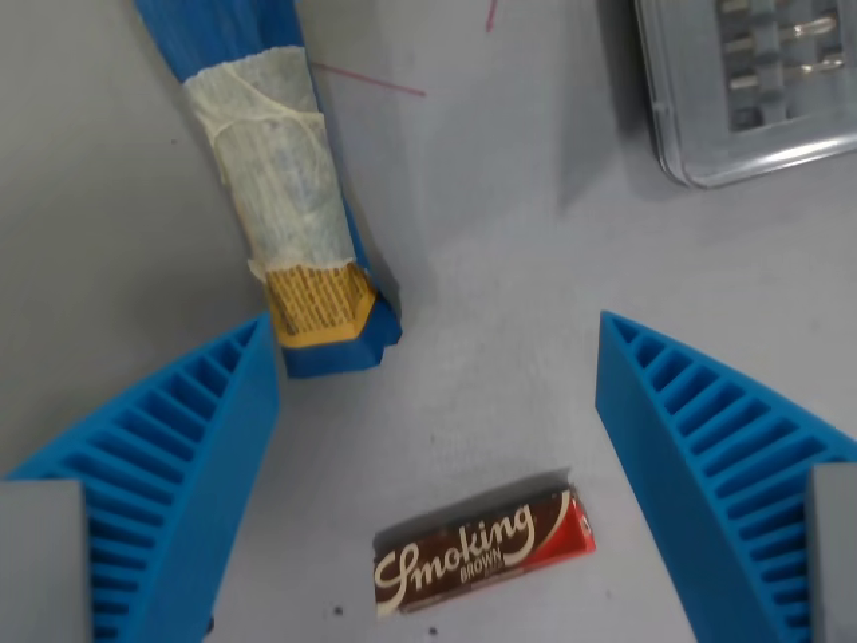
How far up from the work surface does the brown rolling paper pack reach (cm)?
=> 2.2 cm
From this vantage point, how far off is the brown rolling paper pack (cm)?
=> 27.0 cm
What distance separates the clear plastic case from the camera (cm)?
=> 21.7 cm
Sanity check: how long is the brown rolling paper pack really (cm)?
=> 7.5 cm
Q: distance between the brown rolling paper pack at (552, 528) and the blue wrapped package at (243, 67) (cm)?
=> 17.1 cm
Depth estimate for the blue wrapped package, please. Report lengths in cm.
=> 19.8 cm
